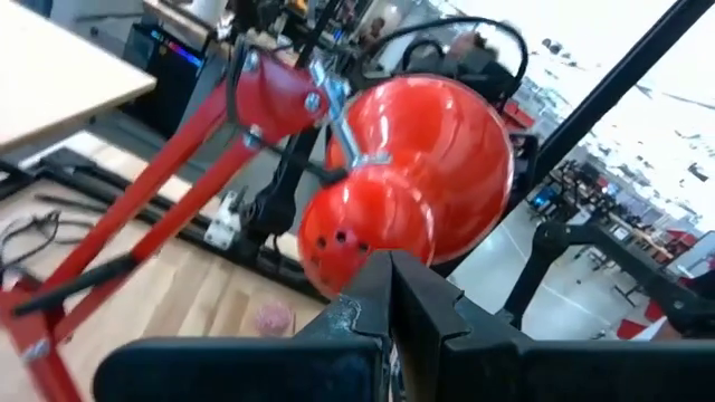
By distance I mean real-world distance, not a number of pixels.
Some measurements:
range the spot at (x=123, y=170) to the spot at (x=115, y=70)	48 centimetres
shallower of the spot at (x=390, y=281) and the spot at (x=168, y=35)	The spot at (x=390, y=281)
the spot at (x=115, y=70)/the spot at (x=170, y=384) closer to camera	The spot at (x=170, y=384)
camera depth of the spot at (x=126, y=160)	78 centimetres
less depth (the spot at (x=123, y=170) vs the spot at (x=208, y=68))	The spot at (x=123, y=170)
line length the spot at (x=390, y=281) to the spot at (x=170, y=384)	5 centimetres
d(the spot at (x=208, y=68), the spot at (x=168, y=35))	35 centimetres
